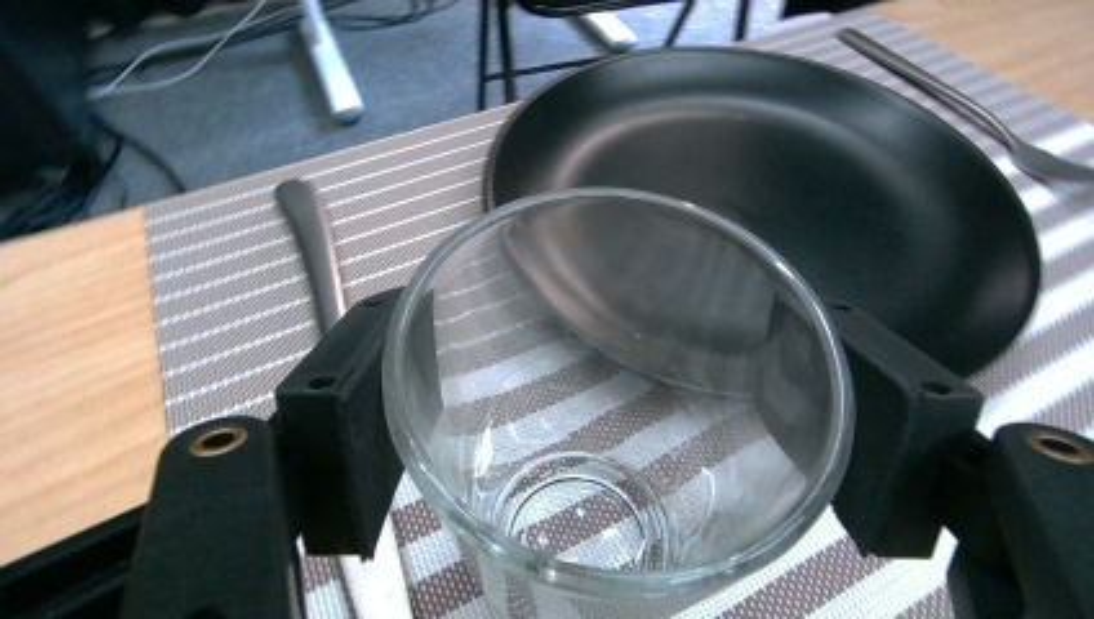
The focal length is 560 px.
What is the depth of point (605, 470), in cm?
16.0
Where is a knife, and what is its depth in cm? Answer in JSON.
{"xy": [316, 243], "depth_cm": 23.6}
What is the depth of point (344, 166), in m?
0.28
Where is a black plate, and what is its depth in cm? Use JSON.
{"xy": [826, 166], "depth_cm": 25.6}
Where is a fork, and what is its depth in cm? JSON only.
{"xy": [1033, 158], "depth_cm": 27.3}
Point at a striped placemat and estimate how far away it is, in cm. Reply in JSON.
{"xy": [233, 297], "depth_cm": 22.6}
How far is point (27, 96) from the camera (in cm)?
103.5
